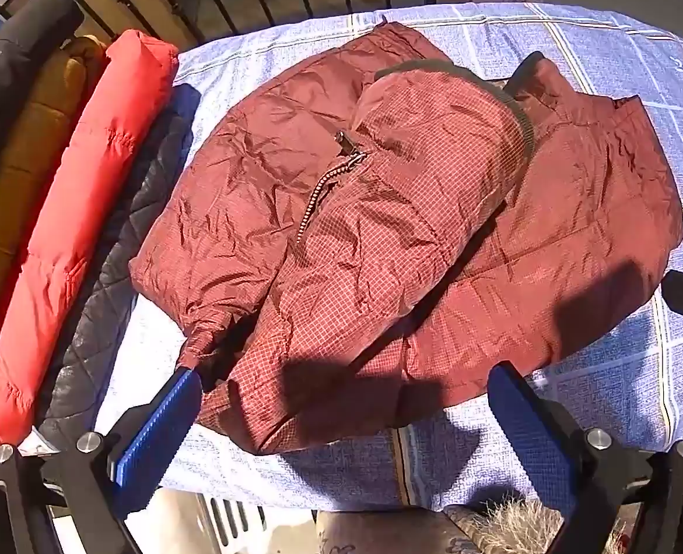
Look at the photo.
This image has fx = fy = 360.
### How much distance separates the camera from point <244, 81>?
Options: 754 millimetres | 264 millimetres | 1274 millimetres | 446 millimetres
446 millimetres

### Estimate the depth separation of point <450, 312> relative to point <267, 451>.
Options: 47 millimetres | 101 millimetres | 21 millimetres
101 millimetres

### Could you estimate how far point <152, 318> is from the camera?
Options: 392 millimetres | 216 millimetres
392 millimetres

### Who's farther from the camera here, point <130, 469> or point <372, 418>?
Options: point <372, 418> | point <130, 469>
point <372, 418>

### From the camera, how far is point <87, 390>?
Options: 346 millimetres | 213 millimetres
346 millimetres

